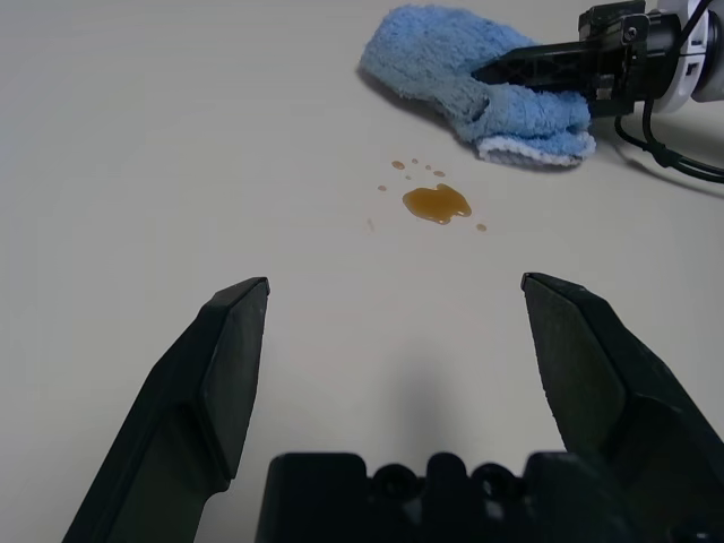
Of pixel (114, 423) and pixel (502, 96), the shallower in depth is pixel (114, 423).
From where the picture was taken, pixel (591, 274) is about 25 cm away.
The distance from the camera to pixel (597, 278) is 25 cm.
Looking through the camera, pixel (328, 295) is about 22 cm away.
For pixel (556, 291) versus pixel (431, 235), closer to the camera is pixel (556, 291).
